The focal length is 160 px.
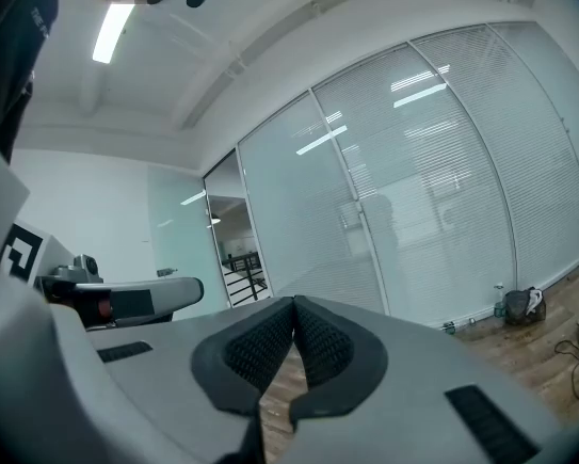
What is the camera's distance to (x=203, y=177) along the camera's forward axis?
8.270 ft

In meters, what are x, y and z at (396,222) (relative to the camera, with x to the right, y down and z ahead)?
(0.796, -0.060, 1.066)

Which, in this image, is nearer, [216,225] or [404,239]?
[404,239]

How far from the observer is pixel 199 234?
232.5 centimetres

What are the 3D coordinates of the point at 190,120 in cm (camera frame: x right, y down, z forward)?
(-184.9, -199.7, 229.0)

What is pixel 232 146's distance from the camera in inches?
77.84

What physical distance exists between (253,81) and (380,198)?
231.3cm

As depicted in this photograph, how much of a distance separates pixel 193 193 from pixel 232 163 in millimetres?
861

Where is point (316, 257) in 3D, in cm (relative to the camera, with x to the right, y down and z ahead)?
(24.4, 23.8, 147.0)

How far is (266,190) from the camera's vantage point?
1.719 meters

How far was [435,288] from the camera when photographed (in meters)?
0.938

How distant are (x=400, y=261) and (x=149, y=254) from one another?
106.75 inches

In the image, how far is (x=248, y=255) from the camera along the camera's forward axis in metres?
2.256

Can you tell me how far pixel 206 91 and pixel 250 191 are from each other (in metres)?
1.987

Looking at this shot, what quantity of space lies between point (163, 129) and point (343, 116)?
9.854 feet

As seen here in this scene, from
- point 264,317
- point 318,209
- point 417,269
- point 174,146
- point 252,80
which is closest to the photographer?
point 264,317

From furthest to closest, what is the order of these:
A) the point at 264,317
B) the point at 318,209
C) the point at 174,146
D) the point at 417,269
the point at 174,146 > the point at 318,209 > the point at 417,269 > the point at 264,317

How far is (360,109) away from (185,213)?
259.6 centimetres

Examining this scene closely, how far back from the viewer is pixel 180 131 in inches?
94.50

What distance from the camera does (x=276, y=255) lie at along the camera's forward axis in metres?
1.724

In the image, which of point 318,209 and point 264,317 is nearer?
point 264,317

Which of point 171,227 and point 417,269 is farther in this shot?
point 171,227

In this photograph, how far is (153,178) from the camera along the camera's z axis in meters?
1.923
